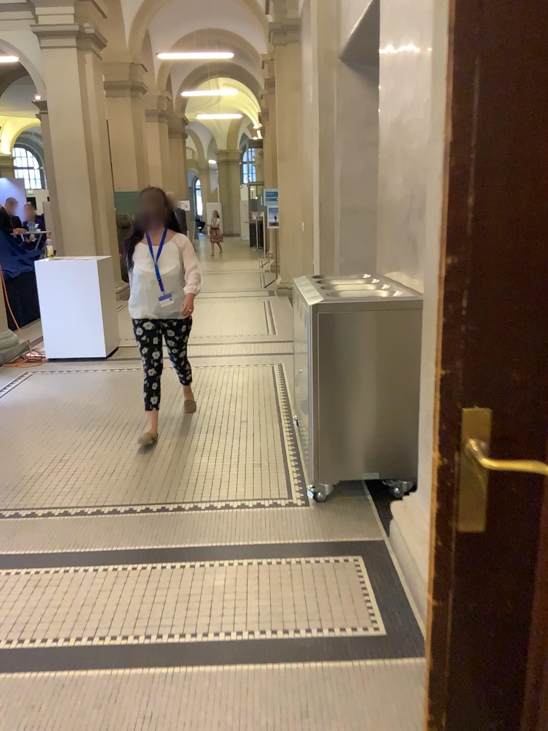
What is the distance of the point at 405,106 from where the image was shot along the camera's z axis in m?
3.14

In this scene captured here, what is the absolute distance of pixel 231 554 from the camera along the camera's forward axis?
2.62 meters

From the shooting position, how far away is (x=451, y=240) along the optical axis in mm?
994

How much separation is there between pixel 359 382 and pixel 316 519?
2.23 ft

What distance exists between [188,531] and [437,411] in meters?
1.95

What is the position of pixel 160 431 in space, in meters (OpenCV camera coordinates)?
(-0.76, 0.49, 4.06)

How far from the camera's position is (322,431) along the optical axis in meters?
2.85

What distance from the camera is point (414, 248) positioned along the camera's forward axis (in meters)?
2.96

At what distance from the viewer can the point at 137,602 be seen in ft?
7.51

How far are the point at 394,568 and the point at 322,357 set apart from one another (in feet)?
3.12

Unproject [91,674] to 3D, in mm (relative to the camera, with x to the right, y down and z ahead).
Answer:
(-579, 1008, 1937)

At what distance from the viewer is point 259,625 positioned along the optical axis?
2146mm

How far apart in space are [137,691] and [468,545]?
1.30m

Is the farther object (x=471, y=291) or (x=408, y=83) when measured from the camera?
(x=408, y=83)

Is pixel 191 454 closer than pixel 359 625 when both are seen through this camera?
No

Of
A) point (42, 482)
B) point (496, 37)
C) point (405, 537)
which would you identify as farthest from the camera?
point (42, 482)

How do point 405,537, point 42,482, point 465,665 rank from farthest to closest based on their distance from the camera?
point 42,482
point 405,537
point 465,665

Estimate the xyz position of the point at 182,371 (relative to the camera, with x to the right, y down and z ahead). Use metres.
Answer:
(-0.59, 0.09, 3.96)

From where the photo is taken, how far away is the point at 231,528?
2822 millimetres

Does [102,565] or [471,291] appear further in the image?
[102,565]

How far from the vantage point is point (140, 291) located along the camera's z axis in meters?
3.93

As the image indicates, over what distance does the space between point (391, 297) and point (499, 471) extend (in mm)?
1826

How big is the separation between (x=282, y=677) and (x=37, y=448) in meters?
2.48
